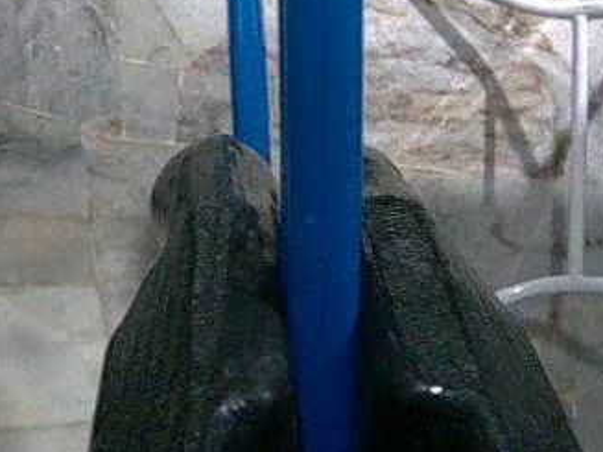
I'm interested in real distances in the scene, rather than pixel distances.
The segment joining the point at column 393, row 50 and the point at column 83, row 163 has a length of 38.0 cm.
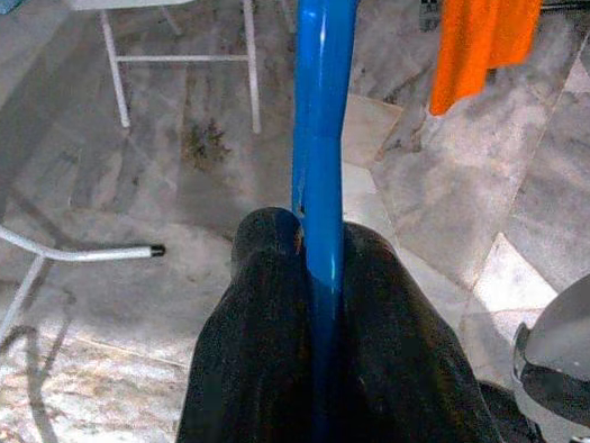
The segment joining the point at column 165, row 99 and the point at column 153, row 306 has a length of 53.7 cm.
